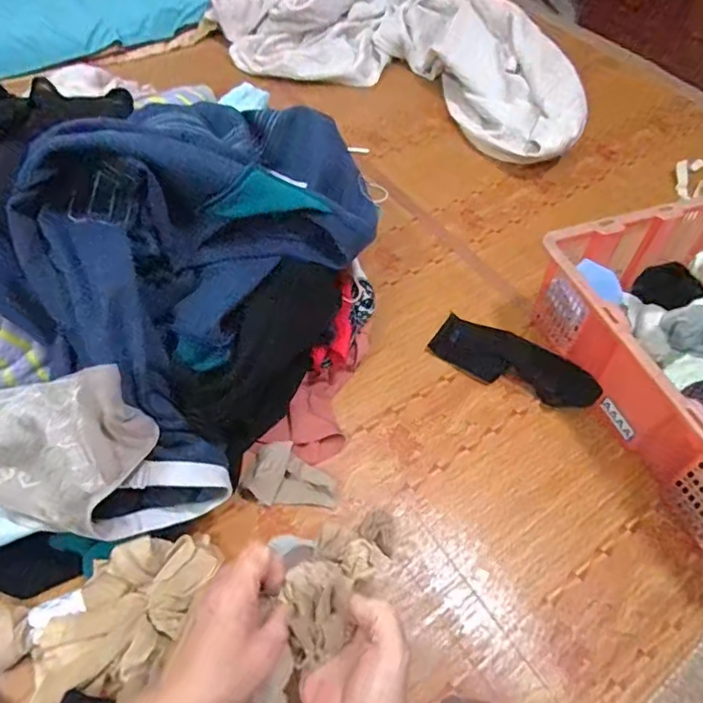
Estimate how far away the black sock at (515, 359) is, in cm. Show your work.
Endpoints: (434, 335), (601, 396)
True span: about 26.3 cm
Span in pixels = sqrt((601 - 434)^2 + (396 - 335)^2) = 178 px
Focal length: about 550 px
Distance = focal length * true span / span in pixels = 550 * 26.3 / 178 = 81.3 cm
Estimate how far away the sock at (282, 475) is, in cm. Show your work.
Endpoints: (238, 485), (336, 489)
True span: about 12.3 cm
Span in pixels = sqrt((336 - 238)^2 + (489 - 485)^2) = 98 px
Distance = focal length * true span / span in pixels = 550 * 12.3 / 98 = 69.0 cm
